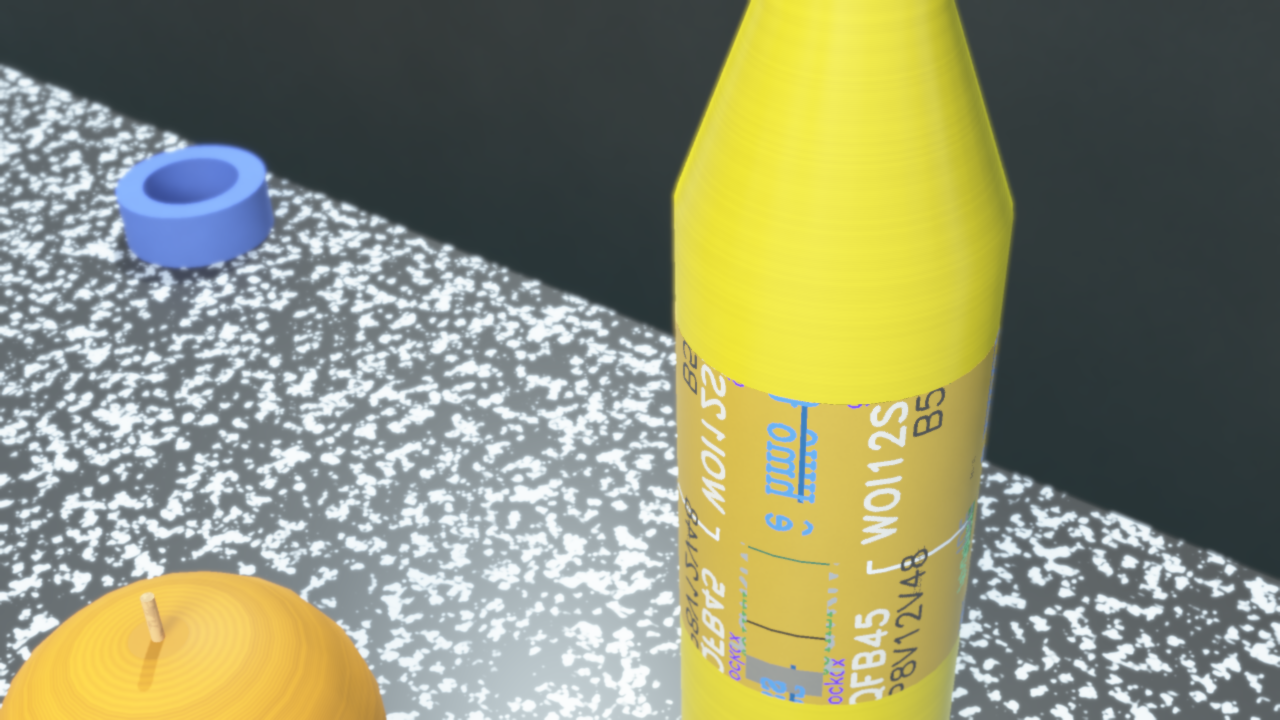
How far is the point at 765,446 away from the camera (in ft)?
0.935

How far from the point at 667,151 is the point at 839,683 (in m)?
0.597

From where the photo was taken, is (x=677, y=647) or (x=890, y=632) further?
(x=677, y=647)

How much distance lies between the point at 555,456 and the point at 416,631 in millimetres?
74

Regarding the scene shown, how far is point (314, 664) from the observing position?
0.302 metres

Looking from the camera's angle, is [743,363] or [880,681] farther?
[880,681]

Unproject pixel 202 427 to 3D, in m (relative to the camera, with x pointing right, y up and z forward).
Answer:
(-0.126, -0.019, 0.462)

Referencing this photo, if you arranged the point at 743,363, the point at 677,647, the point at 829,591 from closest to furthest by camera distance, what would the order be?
the point at 743,363, the point at 829,591, the point at 677,647

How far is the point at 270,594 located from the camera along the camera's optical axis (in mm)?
313

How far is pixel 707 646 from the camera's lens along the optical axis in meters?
0.327

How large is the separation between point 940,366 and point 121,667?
156 mm

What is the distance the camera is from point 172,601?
30.5 cm

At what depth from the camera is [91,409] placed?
47.1 cm

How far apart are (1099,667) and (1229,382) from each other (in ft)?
1.314

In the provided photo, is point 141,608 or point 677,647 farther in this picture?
point 677,647

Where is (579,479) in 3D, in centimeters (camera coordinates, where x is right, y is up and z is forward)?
(-1.7, -3.3, 43.9)

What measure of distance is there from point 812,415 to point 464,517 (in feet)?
0.565

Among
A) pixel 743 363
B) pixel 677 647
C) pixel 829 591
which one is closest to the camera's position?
pixel 743 363

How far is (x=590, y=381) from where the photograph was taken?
18.73 inches

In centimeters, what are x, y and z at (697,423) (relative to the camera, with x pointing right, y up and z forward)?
(1.1, -1.2, 29.7)

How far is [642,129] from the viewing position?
34.95 inches

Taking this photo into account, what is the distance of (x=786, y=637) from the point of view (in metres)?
0.310

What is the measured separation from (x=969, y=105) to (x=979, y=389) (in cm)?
5.4
